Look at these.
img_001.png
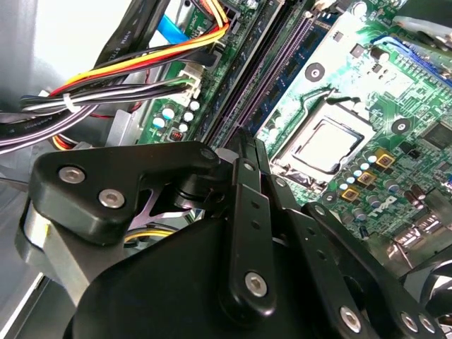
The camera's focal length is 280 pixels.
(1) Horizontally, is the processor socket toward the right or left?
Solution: right
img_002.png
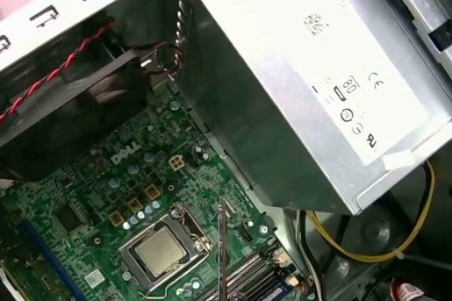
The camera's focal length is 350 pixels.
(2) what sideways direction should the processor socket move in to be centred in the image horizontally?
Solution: right
